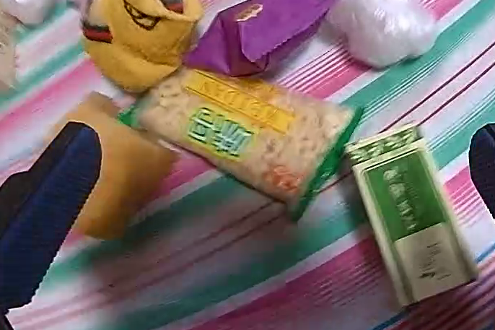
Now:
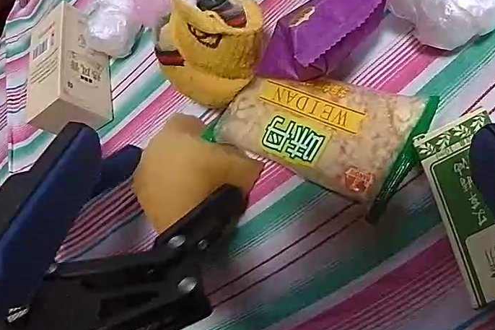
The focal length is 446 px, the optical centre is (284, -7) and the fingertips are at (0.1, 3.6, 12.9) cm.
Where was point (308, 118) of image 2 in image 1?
[236, 113]
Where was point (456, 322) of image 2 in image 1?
[374, 323]
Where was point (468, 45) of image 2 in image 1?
[397, 64]
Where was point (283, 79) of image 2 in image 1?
[212, 71]
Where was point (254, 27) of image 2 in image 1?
[195, 16]
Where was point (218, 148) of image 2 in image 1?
[134, 133]
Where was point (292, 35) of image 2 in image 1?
[238, 29]
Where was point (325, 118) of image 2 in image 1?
[254, 115]
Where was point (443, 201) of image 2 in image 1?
[374, 204]
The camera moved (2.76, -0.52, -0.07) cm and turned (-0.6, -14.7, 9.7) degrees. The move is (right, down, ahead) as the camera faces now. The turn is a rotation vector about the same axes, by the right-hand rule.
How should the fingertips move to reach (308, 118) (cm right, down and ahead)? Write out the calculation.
In image 1: (236, 113)
Lens distortion: small
Corrected for the turn = (236, 113) rotated by (0.6, 14.7, -9.7) degrees = (371, 106)
Parallax in x = 371 - 308 = 63 px
Pixels from centre = 371 - 284 = 87 px
Depth = (focal length * move right - pixels from centre * move ahead) / parallax = (446 * 2.76 - 87 * (-0.07)) / 63 = (1230.96 - (-6.09)) / 63 = 1237.05 / 63 = 19.6 cm
Right of the camera = (x - centre x) * depth / focal length = (308 - 284) * 19.6 / 446 = 1.1 cm
Down from the camera = (y - centre y) * depth / focal length = (118 - (-7)) * 19.6 / 446 = 5.5 cm
From the fingertips = (right, down, depth) - fingertips = (1.1, 5.5, 19.6) - (0.1, 3.6, 12.9) = (1.0, 1.9, 6.7) cm
Would the fingertips close on that exact spot? no
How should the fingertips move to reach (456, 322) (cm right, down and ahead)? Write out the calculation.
In image 1: (374, 323)
Lens distortion: too large to triangulate
Depth ~ 13.4 cm
Right of the camera ~ 7.0 cm
Down from the camera ~ 13.3 cm
From the fingertips = (right, down, depth) - fingertips = (7.0, 13.3, 13.4) - (0.1, 3.6, 12.9) = (6.9, 9.7, 0.5) cm
Would the fingertips close on that exact spot? no
